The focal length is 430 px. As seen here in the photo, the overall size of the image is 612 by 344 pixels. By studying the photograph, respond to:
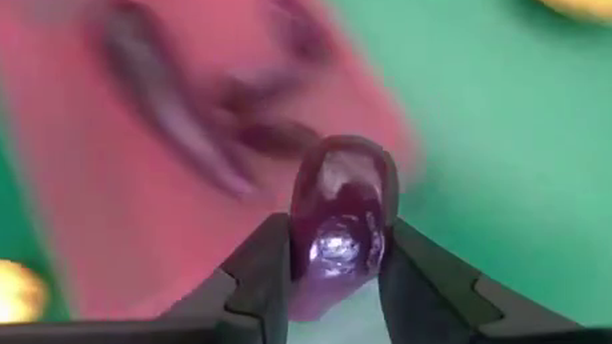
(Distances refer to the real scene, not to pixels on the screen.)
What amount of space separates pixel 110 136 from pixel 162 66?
0.077m

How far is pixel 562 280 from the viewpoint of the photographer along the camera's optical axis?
20.5 cm

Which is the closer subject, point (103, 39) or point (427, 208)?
point (427, 208)

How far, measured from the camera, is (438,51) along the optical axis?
0.230 meters

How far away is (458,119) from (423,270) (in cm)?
16.5

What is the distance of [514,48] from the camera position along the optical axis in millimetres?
218

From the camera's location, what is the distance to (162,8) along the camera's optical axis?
0.964ft

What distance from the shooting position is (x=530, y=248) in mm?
210

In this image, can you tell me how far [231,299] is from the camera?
0.209 feet

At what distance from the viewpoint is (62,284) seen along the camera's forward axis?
308 millimetres

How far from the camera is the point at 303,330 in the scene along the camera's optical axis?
0.243 m

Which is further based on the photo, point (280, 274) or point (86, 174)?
point (86, 174)

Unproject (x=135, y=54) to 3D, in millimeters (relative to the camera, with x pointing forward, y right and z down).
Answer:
(254, -102, -71)

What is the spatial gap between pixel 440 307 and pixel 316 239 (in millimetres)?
32

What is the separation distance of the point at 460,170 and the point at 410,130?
0.109 feet

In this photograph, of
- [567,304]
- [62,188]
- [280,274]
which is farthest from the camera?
[62,188]

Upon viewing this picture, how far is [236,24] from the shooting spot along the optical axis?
0.895 ft

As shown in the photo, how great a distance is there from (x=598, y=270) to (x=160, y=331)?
0.732 feet

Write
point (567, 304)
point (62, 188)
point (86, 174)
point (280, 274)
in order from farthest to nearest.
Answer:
point (86, 174) → point (62, 188) → point (567, 304) → point (280, 274)

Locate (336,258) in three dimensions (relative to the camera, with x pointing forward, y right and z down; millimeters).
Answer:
(94, 7, 19)

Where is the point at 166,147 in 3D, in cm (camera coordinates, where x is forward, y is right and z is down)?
(28.3, -9.3, -1.6)

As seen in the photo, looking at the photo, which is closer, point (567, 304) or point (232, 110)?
point (567, 304)

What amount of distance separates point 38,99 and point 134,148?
67 millimetres
